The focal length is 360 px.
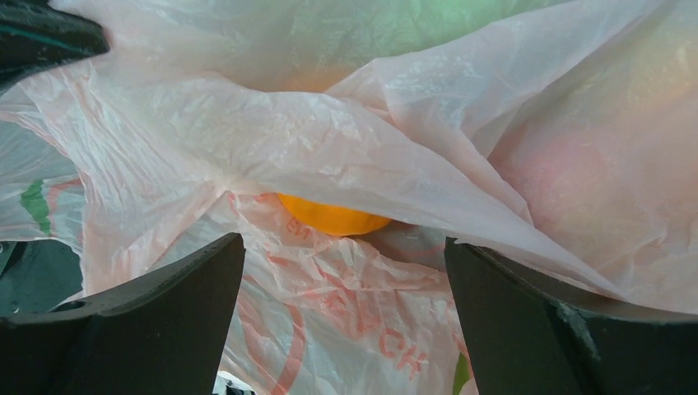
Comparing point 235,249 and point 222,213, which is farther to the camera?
point 222,213

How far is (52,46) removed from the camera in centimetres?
12.6

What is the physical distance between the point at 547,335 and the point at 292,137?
87 millimetres

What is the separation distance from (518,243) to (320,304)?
122mm

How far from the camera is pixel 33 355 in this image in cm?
5.1

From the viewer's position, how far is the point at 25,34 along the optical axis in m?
0.12

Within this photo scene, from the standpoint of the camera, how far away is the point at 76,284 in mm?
280

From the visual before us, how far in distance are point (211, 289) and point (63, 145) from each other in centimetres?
11.7

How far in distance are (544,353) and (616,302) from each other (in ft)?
0.07

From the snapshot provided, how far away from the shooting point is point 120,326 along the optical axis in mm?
69

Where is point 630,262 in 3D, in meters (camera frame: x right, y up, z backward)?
(0.116, -0.026, -0.144)

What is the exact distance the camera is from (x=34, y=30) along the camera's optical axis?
119mm

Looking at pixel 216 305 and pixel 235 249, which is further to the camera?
pixel 235 249

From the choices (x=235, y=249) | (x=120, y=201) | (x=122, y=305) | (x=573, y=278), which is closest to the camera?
(x=122, y=305)

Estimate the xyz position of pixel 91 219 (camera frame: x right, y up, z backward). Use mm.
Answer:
(-130, -10, -179)

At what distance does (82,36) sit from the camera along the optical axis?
13.0cm

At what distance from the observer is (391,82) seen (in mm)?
124
